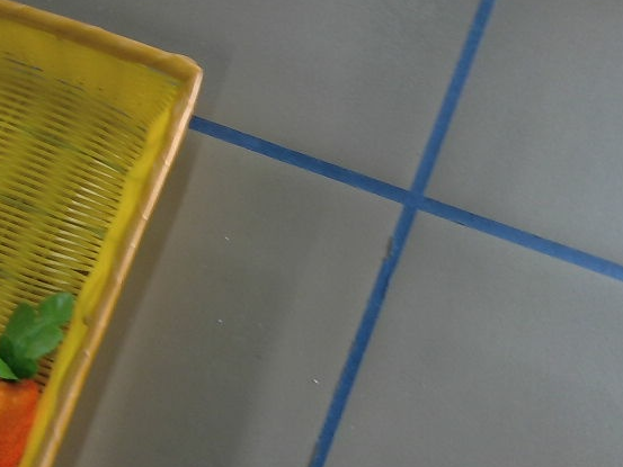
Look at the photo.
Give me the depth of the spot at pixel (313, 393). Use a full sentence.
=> The spot at pixel (313, 393) is at a depth of 36.2 centimeters.
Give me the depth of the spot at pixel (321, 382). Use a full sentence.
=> The spot at pixel (321, 382) is at a depth of 36.2 centimeters.
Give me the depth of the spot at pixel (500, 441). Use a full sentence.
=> The spot at pixel (500, 441) is at a depth of 36.2 centimeters.
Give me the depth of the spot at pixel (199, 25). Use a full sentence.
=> The spot at pixel (199, 25) is at a depth of 37.1 centimeters.
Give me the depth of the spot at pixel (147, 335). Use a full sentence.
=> The spot at pixel (147, 335) is at a depth of 36.0 centimeters.
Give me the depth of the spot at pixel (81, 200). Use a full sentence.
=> The spot at pixel (81, 200) is at a depth of 35.6 centimeters.
